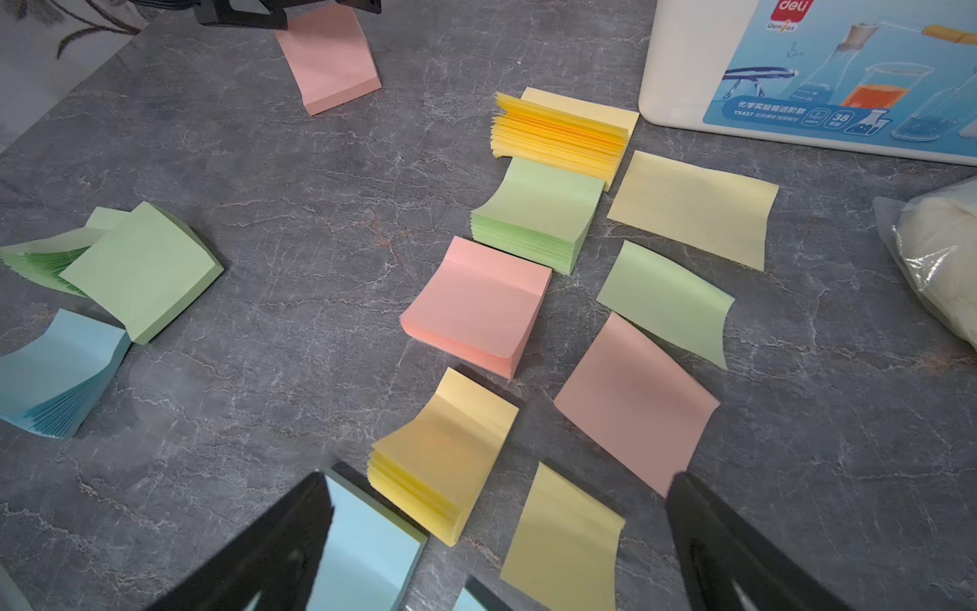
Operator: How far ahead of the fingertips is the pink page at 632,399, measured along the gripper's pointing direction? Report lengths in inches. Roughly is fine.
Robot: 4 in.
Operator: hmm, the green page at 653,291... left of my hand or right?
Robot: Right.
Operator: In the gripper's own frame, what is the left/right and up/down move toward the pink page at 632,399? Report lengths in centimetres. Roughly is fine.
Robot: 8 cm right and 6 cm down.
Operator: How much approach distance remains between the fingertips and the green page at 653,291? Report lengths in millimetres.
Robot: 146 mm.
